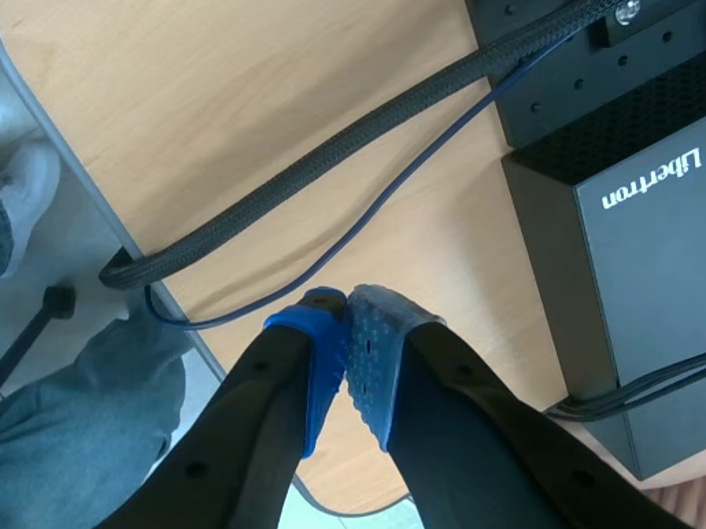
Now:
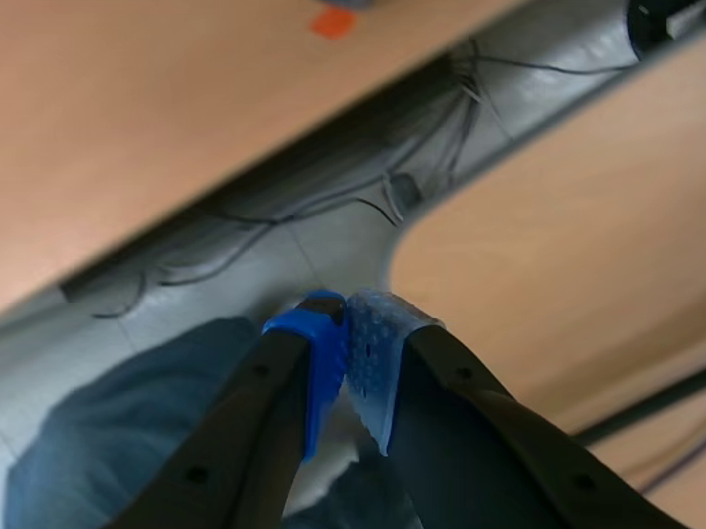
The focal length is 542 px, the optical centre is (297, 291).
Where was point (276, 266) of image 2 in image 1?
[3, 105]
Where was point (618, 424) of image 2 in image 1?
[280, 190]
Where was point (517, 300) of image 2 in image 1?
[165, 52]
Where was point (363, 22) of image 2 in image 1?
out of view
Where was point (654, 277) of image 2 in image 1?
[314, 21]
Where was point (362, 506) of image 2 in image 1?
[112, 354]
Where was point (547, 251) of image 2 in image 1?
out of view
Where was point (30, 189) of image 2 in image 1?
out of view
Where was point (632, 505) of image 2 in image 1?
on the gripper
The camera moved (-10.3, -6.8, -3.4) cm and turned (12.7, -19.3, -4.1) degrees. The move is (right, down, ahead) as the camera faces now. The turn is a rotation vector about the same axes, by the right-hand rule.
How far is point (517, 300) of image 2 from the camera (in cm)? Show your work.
Match in image 1: (165, 52)
Lens distortion: small
Corrected for the turn = (165, 52) rotated by (-12.7, 19.3, 4.1) degrees = (365, 187)
Parallax in x = 365 - 517 = -152 px
Pixels from centre = 365 - 297 = 68 px
Depth = (focal length × move right - pixels from centre × move ahead) / parallax = (542 × (-10.3) - 68 × (-3.4)) / (-152) = (-5582.6 - (-231.2)) / (-152) = -5351.4 / (-152) = 35.2 cm
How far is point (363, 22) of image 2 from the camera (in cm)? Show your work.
Match in image 1: out of view, so can't triangulate
Estimated depth ≈ 34.6 cm
